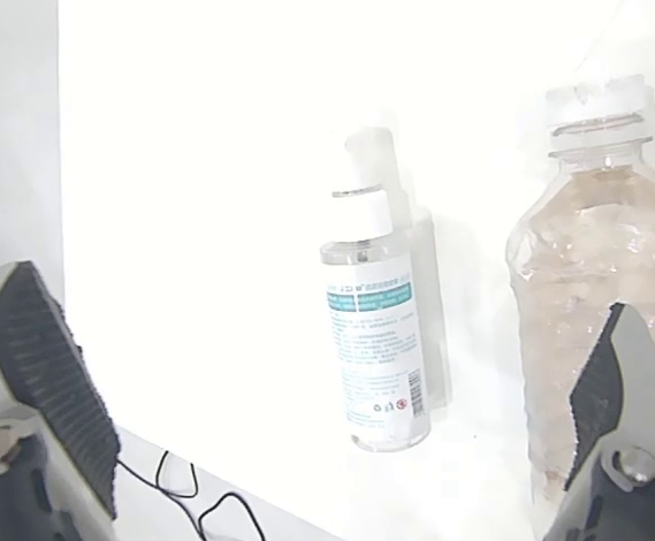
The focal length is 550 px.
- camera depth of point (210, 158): 28 centimeters
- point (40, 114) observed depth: 117 centimeters
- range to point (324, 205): 26 centimeters
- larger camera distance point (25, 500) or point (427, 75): Point (427, 75)
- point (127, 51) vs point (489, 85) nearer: Point (489, 85)
